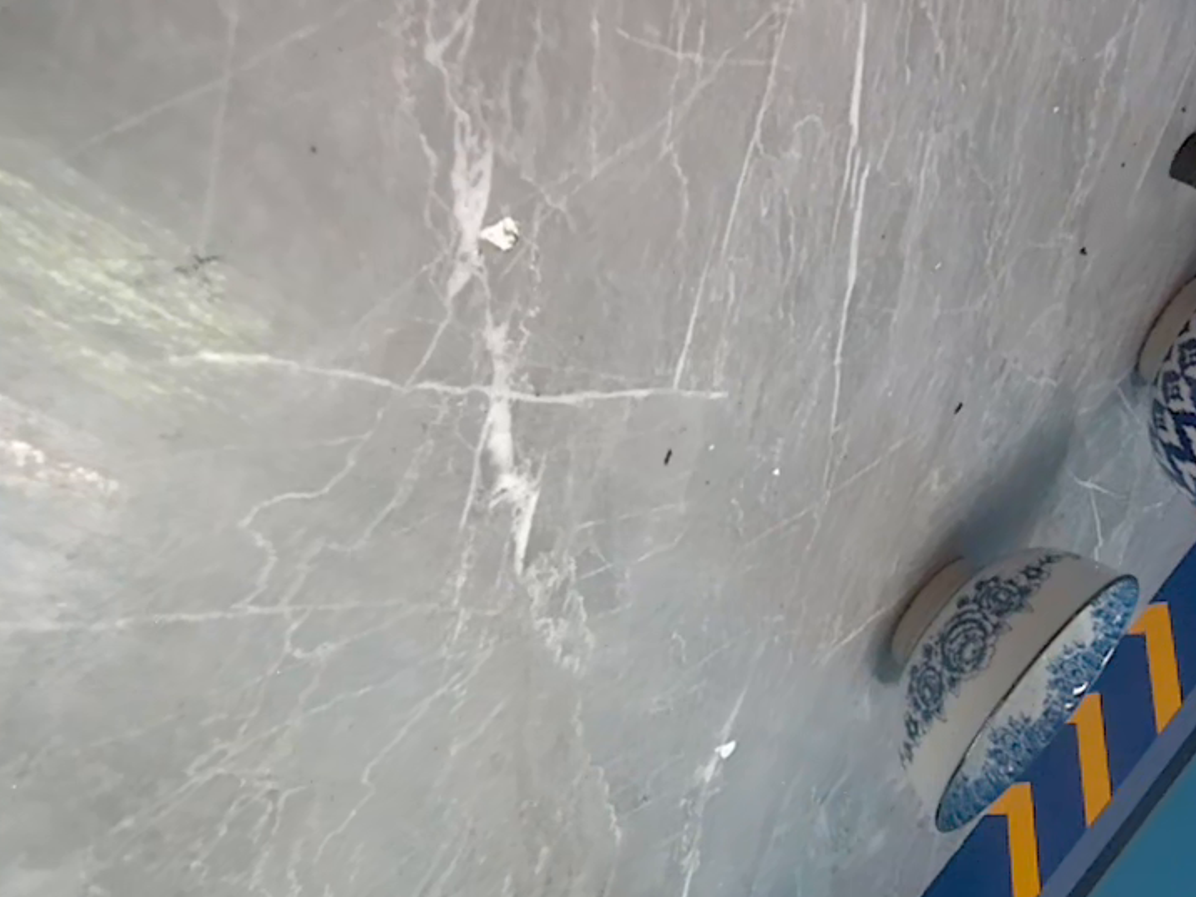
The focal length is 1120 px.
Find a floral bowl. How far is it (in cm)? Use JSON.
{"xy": [1004, 640], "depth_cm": 40.1}
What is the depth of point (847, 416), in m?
0.326
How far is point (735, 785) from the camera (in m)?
0.421
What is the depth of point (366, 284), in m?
0.184
